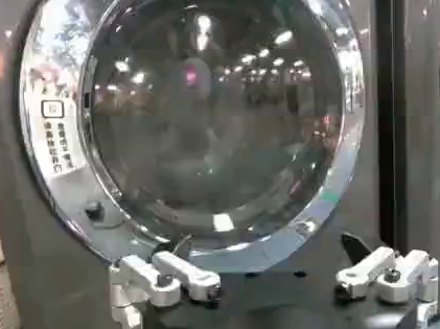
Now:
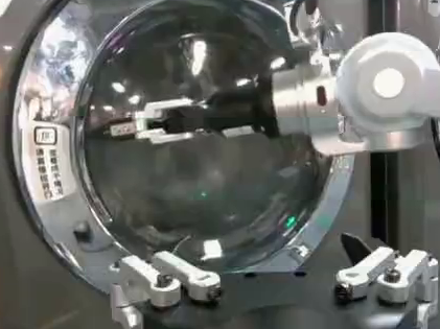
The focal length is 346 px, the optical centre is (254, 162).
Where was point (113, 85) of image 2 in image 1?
[116, 62]
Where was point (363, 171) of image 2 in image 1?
[370, 147]
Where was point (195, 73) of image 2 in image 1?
[201, 48]
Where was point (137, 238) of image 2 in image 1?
[146, 212]
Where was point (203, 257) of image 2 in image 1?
[213, 230]
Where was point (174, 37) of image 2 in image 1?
[175, 10]
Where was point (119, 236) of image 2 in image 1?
[129, 209]
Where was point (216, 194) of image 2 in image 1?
[224, 170]
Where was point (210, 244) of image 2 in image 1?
[220, 218]
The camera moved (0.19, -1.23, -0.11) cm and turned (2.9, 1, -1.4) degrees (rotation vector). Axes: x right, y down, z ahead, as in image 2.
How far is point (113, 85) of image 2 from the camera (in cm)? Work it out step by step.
Match in image 1: (116, 62)
Lens distortion: small
Without the rotation = (116, 62) rotated by (-2.9, -1, 1.4) degrees = (113, 77)
Shift in y = 77 - 85 = -8 px, too small to triangulate
Estimated depth ≈ 48.4 cm
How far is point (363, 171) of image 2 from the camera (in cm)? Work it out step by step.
Match in image 1: (370, 147)
Lens distortion: small
Without the rotation = (370, 147) rotated by (-2.9, -1, 1.4) degrees = (363, 167)
Shift in y = 167 - 171 = -4 px, too small to triangulate
Estimated depth ≈ 73.7 cm
